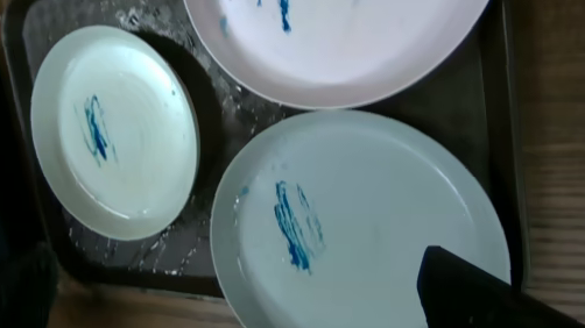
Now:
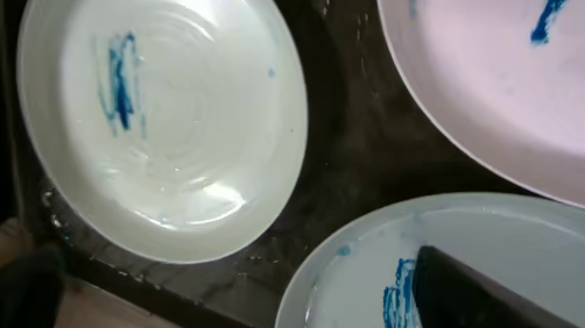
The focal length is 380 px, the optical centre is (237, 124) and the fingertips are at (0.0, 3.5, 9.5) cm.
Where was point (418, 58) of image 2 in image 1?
[235, 58]
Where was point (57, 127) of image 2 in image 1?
[63, 171]
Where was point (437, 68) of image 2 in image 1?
[250, 61]
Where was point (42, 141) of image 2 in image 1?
[56, 185]
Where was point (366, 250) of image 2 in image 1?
[257, 185]
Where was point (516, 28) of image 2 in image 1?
[275, 27]
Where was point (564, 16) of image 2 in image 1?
[292, 15]
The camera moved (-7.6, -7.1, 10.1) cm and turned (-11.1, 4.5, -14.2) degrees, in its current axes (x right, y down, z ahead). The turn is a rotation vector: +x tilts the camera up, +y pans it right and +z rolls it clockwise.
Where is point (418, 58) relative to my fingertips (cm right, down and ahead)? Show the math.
In image 1: (235, 58)
Lens distortion: small
Without the rotation = (235, 58) rotated by (11.1, -4.5, 14.2) degrees = (231, -23)
Parallax in x = 231 - 418 = -187 px
Pixels from centre = 231 - 237 = -6 px
Depth = (focal length * move right - pixels from centre * move ahead) / parallax = (380 * (-7.6) - (-6) * 10.1) / (-187) = (-2888 - (-60.6)) / (-187) = -2827.4 / (-187) = 15.1 cm
Right of the camera = (x - centre x) * depth / focal length = (418 - 237) * 15.1 / 380 = 7.2 cm
Down from the camera = (y - centre y) * depth / focal length = (58 - 124) * 15.1 / 380 = -2.6 cm
Offset = (right, down, depth) - fingertips = (7.2, -2.6, 15.1) - (0.0, 3.5, 9.5) = (7.2, -6.1, 5.6) cm
Between the fingers? no
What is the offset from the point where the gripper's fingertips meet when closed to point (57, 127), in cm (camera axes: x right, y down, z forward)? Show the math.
In image 1: (63, 171)
Lens distortion: small
Without the rotation = (63, 171) rotated by (11.1, -4.5, 14.2) degrees = (27, 48)
Parallax in y = 48 - 127 = -79 px
Pixels from centre = 48 - 124 = -76 px
Depth = (focal length * move down - pixels from centre * move ahead) / parallax = (380 * (-7.1) - (-76) * 10.1) / (-79) = (-2698 - (-767.6)) / (-79) = -1930.4 / (-79) = 24.4 cm
Right of the camera = (x - centre x) * depth / focal length = (57 - 237) * 24.4 / 380 = -11.6 cm
Down from the camera = (y - centre y) * depth / focal length = (127 - 124) * 24.4 / 380 = 0.2 cm
Offset = (right, down, depth) - fingertips = (-11.6, 0.2, 24.4) - (0.0, 3.5, 9.5) = (-11.6, -3.3, 14.9) cm
Between the fingers? no
